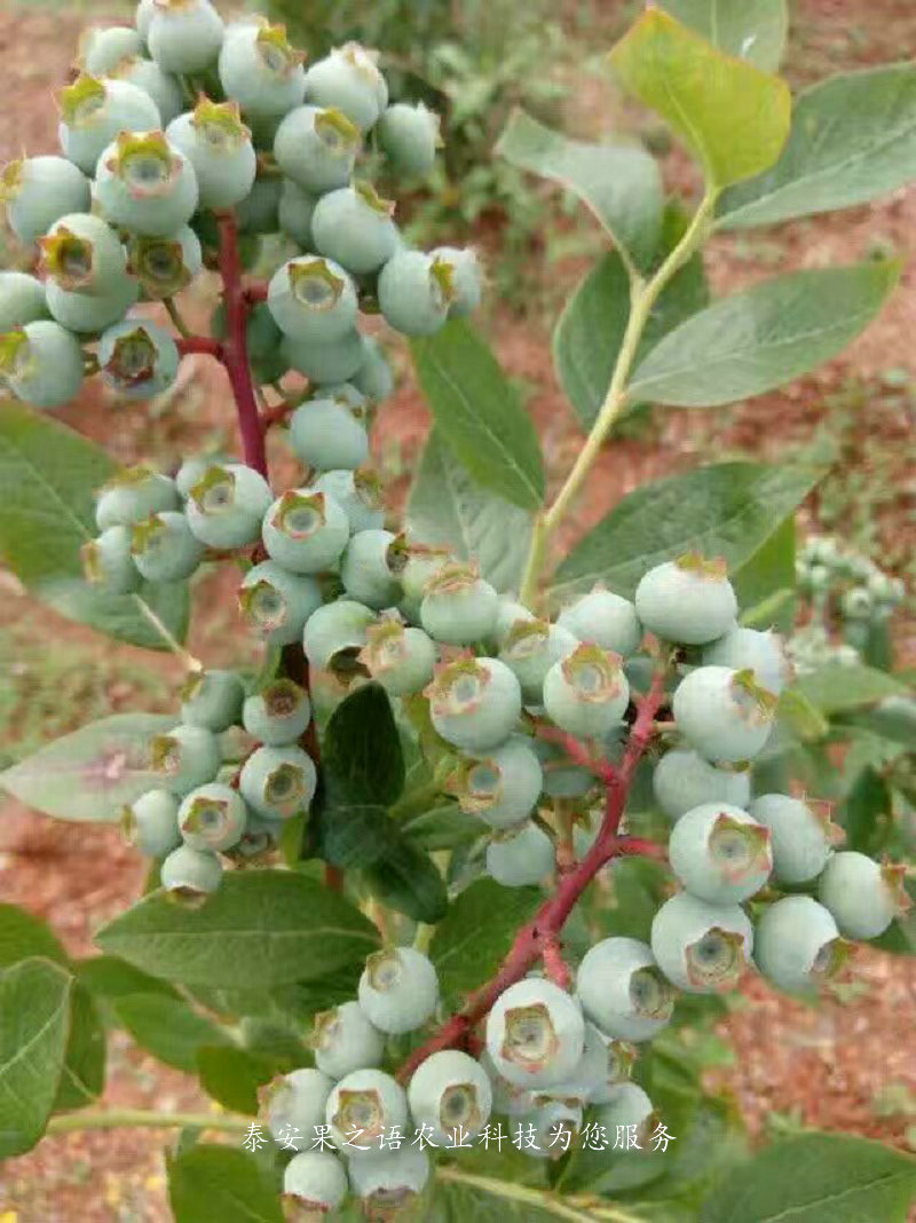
(1) Based on this photo, what's the distance between the unripe blueberry @ (535, 1033) and the reddish branch @ (559, 902) (cm)? Digits only.
Solution: 1.8
(2) Based on this photo, what's the distance between the surface at (653, 225) and the green leaf @ (244, 932) (cm)? Digits only.
Solution: 12.6
(3) Based on this photo, what's the distance between the surface at (12, 342) and the surface at (721, 115) (cm)? Digits only.
Solution: 10.6
(4) Looking at this photo, what's the depth of the reddish branch @ (559, 902) (cm)? Digits only.
Solution: 24.8
(5) the depth at the green leaf @ (244, 932) (cm)? Digits only.
Solution: 29.7
(6) Checking: how far is the surface at (721, 115) from my camera right now (cm)? Digits only.
Solution: 30.2
(7) Which is further off, the surface at (12, 342) or the surface at (653, 225)?
Solution: surface at (653, 225)
(8) Tell me how far into the scene the unripe blueberry @ (535, 1033) sits, measured from the camera. Give it in cm. Digits only.
Solution: 23.5
